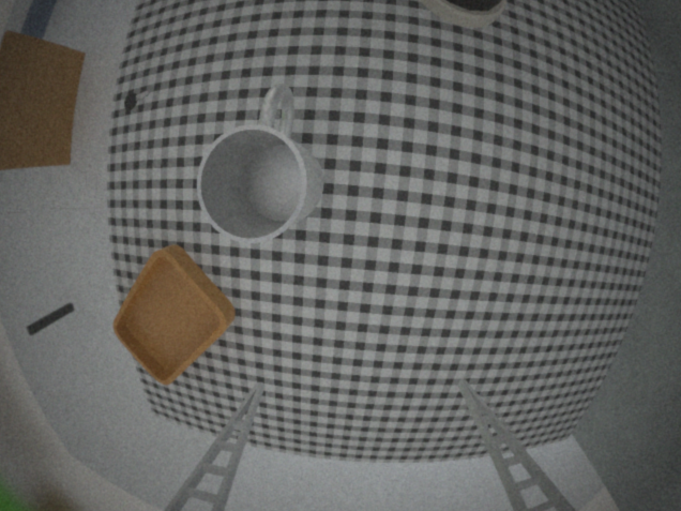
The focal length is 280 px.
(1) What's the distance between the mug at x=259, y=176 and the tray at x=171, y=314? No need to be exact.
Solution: 7 inches.
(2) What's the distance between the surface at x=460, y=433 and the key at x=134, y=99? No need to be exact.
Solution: 22 inches.
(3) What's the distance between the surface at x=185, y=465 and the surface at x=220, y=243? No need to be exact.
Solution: 108 inches.
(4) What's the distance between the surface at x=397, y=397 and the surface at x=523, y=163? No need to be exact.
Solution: 11 inches.
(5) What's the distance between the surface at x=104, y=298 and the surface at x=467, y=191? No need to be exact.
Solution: 79 inches.
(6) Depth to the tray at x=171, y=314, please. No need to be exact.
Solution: 11 inches.
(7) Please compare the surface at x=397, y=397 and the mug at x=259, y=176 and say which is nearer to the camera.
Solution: The mug at x=259, y=176.
